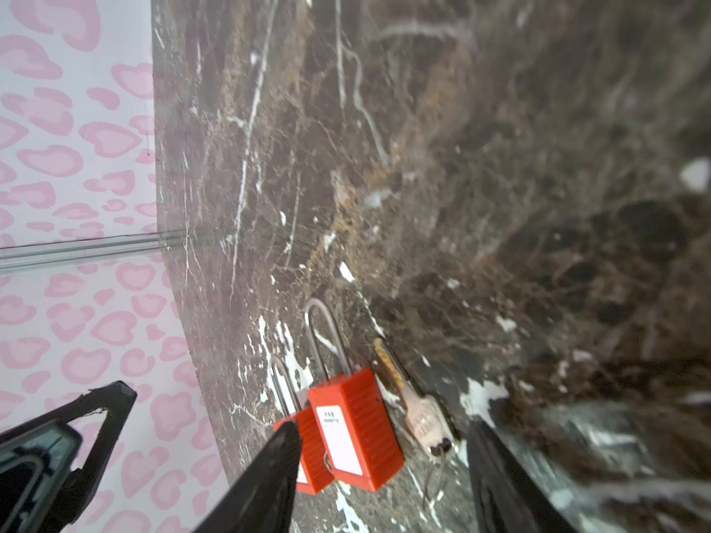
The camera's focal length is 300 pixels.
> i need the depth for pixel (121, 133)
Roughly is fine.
Roughly 53 centimeters.
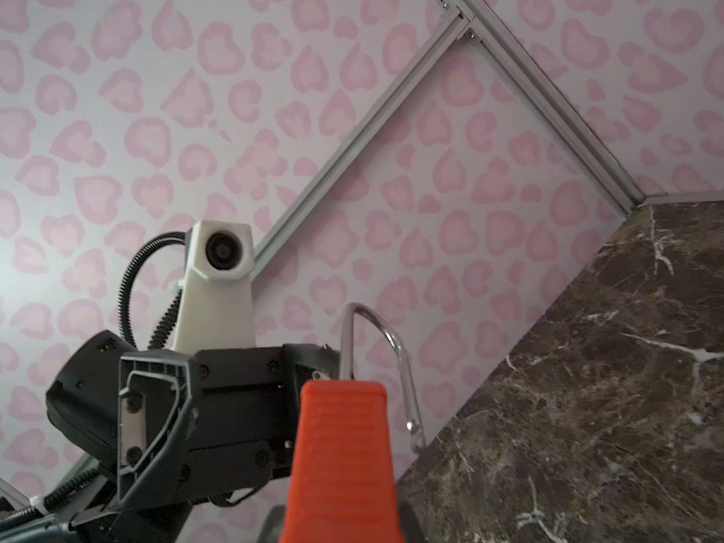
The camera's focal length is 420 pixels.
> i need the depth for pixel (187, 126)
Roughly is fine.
Roughly 65 centimeters.
